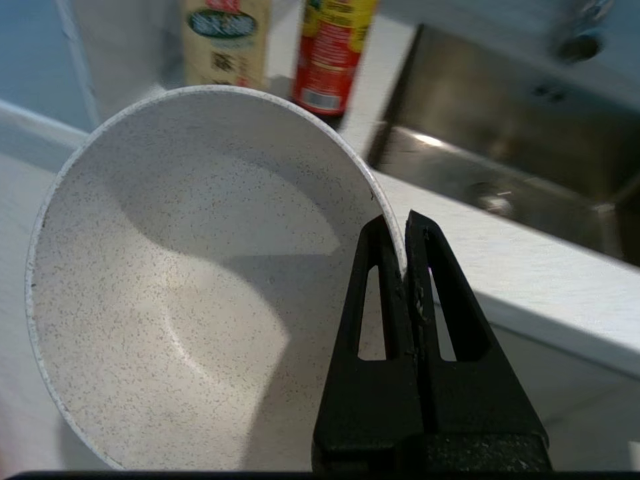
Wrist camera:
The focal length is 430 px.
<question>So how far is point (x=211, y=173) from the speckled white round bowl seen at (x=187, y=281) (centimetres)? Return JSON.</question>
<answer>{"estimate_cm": 5}</answer>
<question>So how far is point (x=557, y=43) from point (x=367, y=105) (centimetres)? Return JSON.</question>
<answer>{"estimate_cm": 40}</answer>
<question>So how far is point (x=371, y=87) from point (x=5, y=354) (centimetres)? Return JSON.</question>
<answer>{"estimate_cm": 47}</answer>
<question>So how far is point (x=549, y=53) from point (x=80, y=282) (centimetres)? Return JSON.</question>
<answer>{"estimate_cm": 79}</answer>
